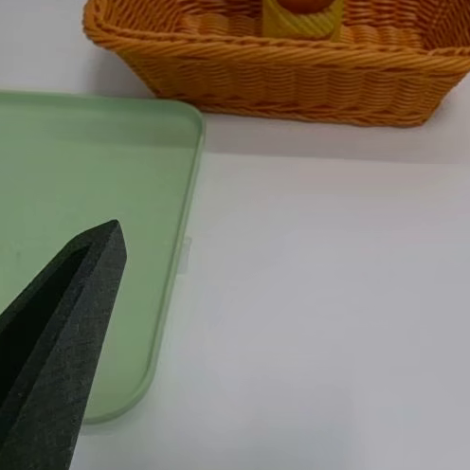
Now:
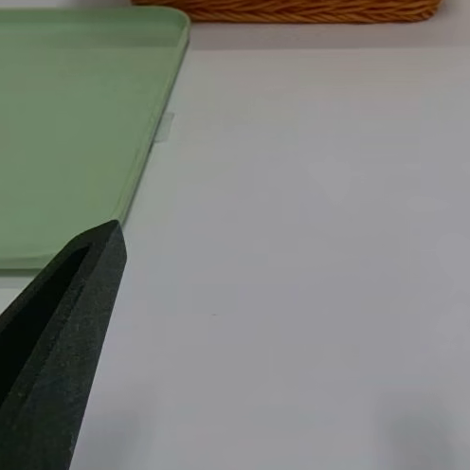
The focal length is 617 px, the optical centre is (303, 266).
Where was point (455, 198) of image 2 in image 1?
[425, 356]
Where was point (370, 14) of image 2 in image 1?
[370, 119]
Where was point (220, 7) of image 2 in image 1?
[233, 104]
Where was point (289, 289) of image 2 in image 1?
[288, 449]
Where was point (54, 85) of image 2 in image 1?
[84, 195]
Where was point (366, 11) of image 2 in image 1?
[366, 118]
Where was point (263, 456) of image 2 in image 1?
out of view
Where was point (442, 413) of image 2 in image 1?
out of view
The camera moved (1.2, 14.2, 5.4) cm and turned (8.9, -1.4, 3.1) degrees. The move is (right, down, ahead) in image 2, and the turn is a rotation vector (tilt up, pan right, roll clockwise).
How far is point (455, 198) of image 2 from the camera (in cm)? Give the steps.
In image 1: (425, 356)
Lens distortion: small
With the camera's turn undone = (425, 356) rotated by (-8.9, 1.4, -3.1) degrees = (453, 450)
Disparity in y = 450 - 198 = 252 px
Pixels from centre = 450 - 266 = 184 px
Depth = (focal length * move down - pixels from centre * move ahead) / disparity = (617 * 14.2 - 184 * 5.4) / 252 = (8761.4 - 993.6) / 252 = 7767.8 / 252 = 30.8 cm
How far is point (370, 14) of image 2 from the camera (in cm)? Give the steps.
In image 1: (370, 119)
Lens distortion: small
With the camera's turn undone = (370, 119) rotated by (-8.9, 1.4, -3.1) degrees = (378, 213)
Disparity in y = 213 - 14 = 199 px
Pixels from centre = 213 - 266 = -53 px
Depth = (focal length * move down - pixels from centre * move ahead) / disparity = (617 * 14.2 - (-53) * 5.4) / 199 = (8761.4 - (-286.2)) / 199 = 9047.6 / 199 = 45.5 cm
